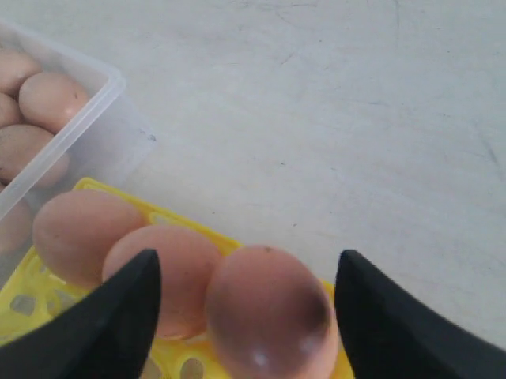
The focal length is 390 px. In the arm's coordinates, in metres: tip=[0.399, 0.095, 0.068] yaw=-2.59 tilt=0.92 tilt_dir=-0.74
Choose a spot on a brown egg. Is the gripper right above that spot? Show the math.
Brown egg: pixel (269, 317)
Where the gripper would land: (250, 276)
Offset right in the image ≈ 0.007 m
Offset up in the image ≈ -0.013 m
Image right, in the arm's axes = (cos(yaw), sin(yaw)) = (cos(-2.59), sin(-2.59)) = (-0.852, -0.524)
Image up, in the arm's axes = (-sin(yaw), cos(yaw)) = (0.524, -0.852)
Move = offset right * image right + offset up * image up = 0.007 * (-0.852, -0.524) + (-0.013) * (0.524, -0.852) = (-0.013, 0.007) m
Goal = tip + move = (0.399, 0.095) + (-0.013, 0.007) = (0.386, 0.102) m
Length of the move = sqrt((-0.013)^2 + 0.007^2) = 0.015 m
Lined up (within 0.02 m)? 0.015 < 0.02, so yes
